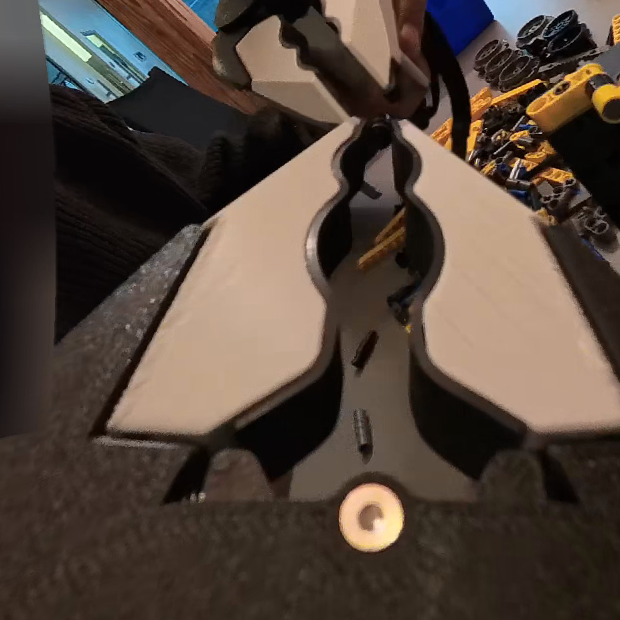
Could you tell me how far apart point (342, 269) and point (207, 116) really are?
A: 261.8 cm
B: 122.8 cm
B
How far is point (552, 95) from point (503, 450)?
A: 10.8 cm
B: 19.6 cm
A
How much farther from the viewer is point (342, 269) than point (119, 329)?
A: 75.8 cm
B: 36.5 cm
B
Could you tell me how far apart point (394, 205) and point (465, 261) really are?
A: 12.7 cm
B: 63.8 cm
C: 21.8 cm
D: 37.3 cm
D
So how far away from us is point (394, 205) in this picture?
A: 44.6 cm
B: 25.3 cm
A
